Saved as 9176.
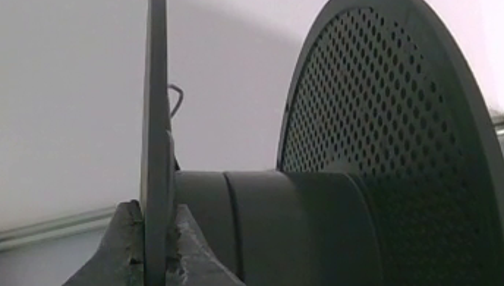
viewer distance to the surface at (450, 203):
14 cm
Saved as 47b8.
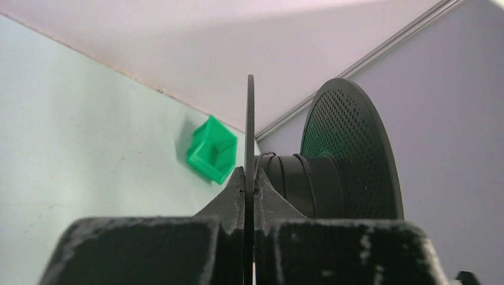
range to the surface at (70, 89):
53 cm
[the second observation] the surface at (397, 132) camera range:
86 cm
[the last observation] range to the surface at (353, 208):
14 cm
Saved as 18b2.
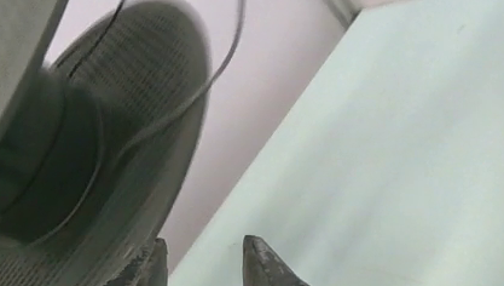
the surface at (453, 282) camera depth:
42 cm
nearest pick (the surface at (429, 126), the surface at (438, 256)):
The surface at (438, 256)
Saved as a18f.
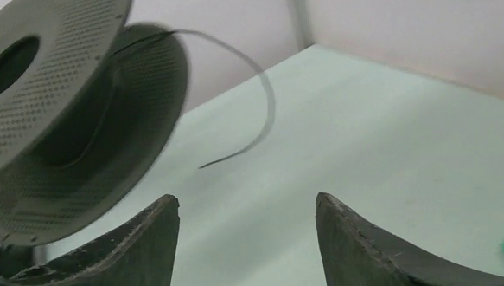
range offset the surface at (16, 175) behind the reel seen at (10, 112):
7 cm
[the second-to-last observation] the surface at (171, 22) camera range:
24 cm
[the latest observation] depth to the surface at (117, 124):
26 cm
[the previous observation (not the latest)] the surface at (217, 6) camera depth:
79 cm
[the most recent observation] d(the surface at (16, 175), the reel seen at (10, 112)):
9 cm
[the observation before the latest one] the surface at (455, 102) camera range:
56 cm
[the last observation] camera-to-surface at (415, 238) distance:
41 cm
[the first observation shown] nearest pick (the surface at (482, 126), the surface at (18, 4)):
The surface at (482, 126)
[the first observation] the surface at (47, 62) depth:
80 cm
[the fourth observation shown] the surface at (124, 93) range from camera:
27 cm
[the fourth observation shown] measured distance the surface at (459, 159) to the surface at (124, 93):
43 cm
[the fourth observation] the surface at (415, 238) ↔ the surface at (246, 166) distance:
29 cm
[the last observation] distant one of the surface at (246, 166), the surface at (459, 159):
The surface at (246, 166)
